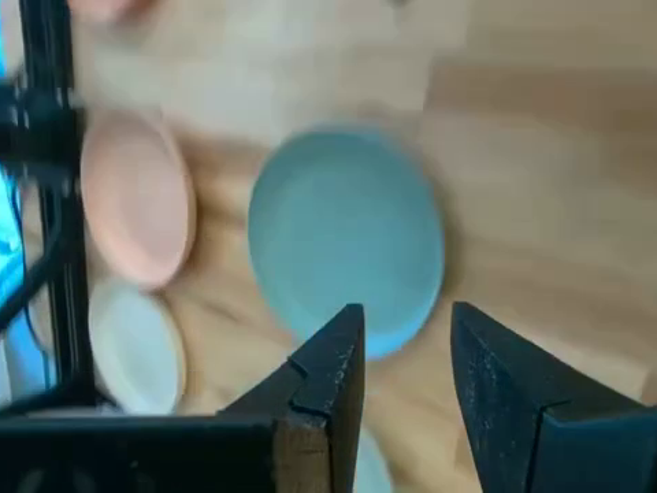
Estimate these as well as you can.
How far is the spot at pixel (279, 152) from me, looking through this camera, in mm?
371 mm.
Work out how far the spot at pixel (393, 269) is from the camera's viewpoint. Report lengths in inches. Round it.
14 in.
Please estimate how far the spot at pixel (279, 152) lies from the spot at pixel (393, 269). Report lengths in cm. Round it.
13 cm.
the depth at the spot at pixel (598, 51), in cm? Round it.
24 cm.
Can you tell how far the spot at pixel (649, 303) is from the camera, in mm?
247 mm.
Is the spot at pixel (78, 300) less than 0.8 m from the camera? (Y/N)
Y.
